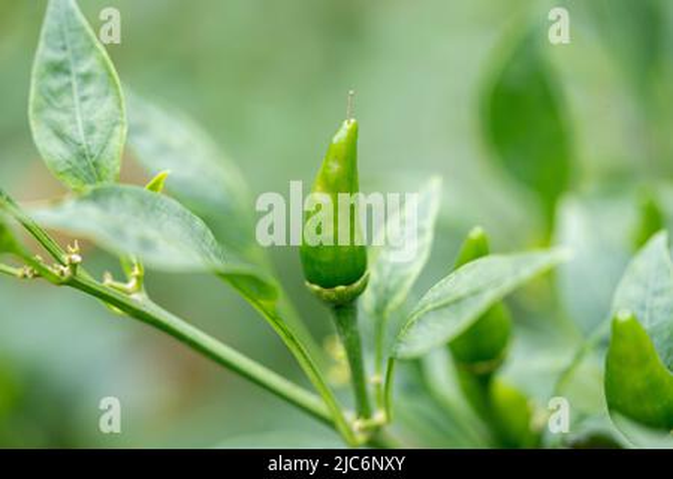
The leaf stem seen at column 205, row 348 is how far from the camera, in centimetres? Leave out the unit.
20.4
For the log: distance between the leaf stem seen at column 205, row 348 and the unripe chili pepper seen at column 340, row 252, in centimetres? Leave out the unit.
2.6
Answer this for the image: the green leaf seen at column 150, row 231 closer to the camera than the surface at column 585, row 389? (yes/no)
yes
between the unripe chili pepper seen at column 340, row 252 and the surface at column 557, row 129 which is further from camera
surface at column 557, row 129
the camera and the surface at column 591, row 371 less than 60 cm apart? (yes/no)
yes
